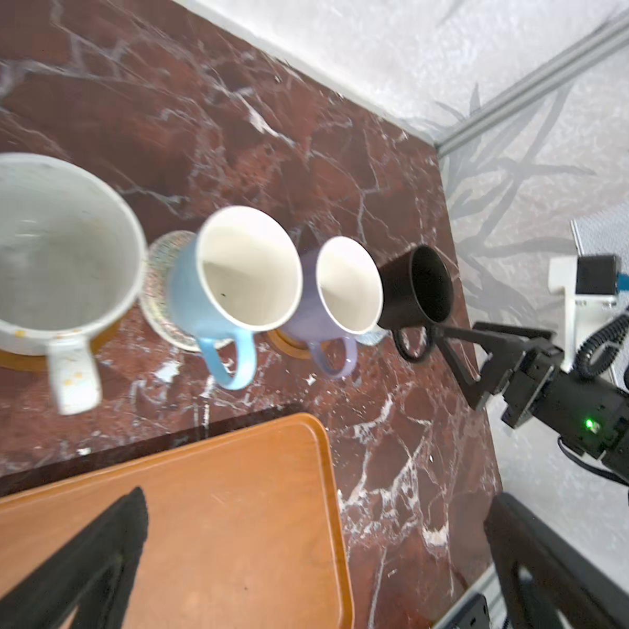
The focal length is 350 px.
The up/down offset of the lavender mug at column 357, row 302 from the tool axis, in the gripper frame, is 2.7 inches down.
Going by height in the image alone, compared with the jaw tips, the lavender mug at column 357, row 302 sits higher.
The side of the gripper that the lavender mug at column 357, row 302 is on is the right.
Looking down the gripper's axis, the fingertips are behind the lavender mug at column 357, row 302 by 10.7 inches.
